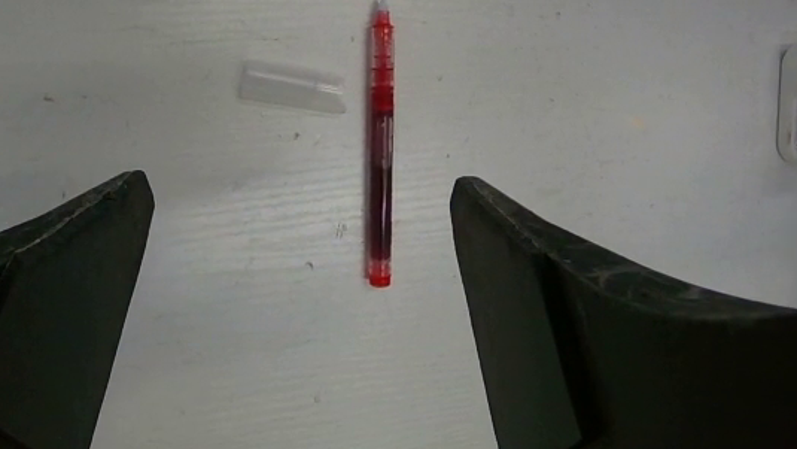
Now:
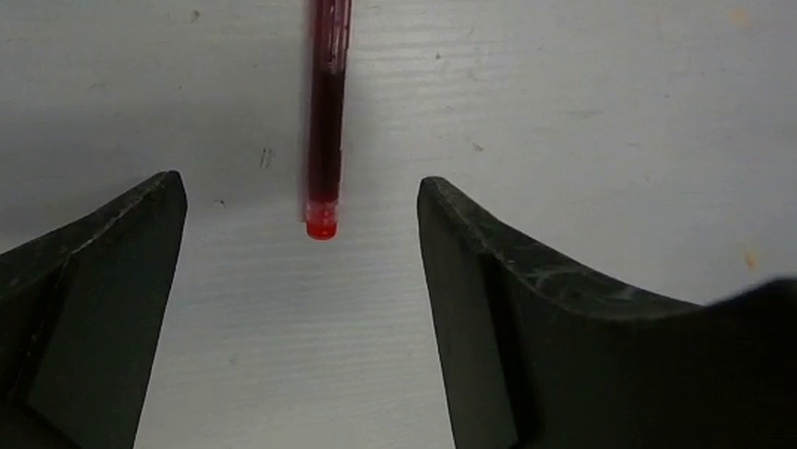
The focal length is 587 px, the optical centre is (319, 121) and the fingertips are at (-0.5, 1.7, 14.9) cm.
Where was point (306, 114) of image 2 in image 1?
[366, 198]
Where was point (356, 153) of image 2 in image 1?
[400, 225]
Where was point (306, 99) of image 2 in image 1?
[366, 188]
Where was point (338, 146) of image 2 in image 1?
[390, 218]
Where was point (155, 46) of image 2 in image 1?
[271, 156]
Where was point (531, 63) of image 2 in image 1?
[507, 158]
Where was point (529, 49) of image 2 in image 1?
[505, 150]
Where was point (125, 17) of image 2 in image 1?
[254, 137]
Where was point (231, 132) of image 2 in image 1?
[317, 212]
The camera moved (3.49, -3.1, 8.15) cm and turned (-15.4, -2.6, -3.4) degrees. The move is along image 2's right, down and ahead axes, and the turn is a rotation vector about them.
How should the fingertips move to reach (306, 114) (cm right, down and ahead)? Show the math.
Match in image 1: (366, 198)
Lens distortion: small
Without the rotation = (366, 198) rotated by (15.4, 2.6, 3.4) degrees = (393, 43)
Disparity in x = 393 − 306 = 87 px
Pixels from centre = 393 − 319 = 74 px
Depth = (focal length × move right − pixels from centre × move ahead) / disparity = (587 × 3.49 − 74 × 8.15) / 87 = (2048.63 − 603.1) / 87 = 1445.53 / 87 = 16.6 cm
Right of the camera = (x − centre x) × depth / focal length = (306 − 319) × 16.6 / 587 = -0.4 cm
Down from the camera = (y − centre y) × depth / focal length = (114 − 121) × 16.6 / 587 = -0.2 cm
Offset = (right, down, depth) − fingertips = (-0.4, -0.2, 16.6) − (-0.5, 1.7, 14.9) = (0.1, -1.9, 1.7) cm
Between the fingers? no
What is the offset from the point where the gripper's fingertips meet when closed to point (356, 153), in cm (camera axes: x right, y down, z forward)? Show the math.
Match in image 1: (400, 225)
Lens distortion: small
Without the rotation = (400, 225) rotated by (15.4, 2.6, 3.4) degrees = (425, 72)
Disparity in y = 72 − 153 = -81 px
Pixels from centre = 72 − 121 = -49 px
Depth = (focal length × move down − pixels from centre × move ahead) / disparity = (587 × (-3.1) − (-49) × 8.15) / (-81) = (-1819.7 − (-399.35)) / (-81) = -1420.35 / (-81) = 17.5 cm
Right of the camera = (x − centre x) × depth / focal length = (356 − 319) × 17.5 / 587 = 1.1 cm
Down from the camera = (y − centre y) × depth / focal length = (153 − 121) × 17.5 / 587 = 1.0 cm
Offset = (right, down, depth) − fingertips = (1.1, 1.0, 17.5) − (-0.5, 1.7, 14.9) = (1.6, -0.7, 2.6) cm
Between the fingers? no
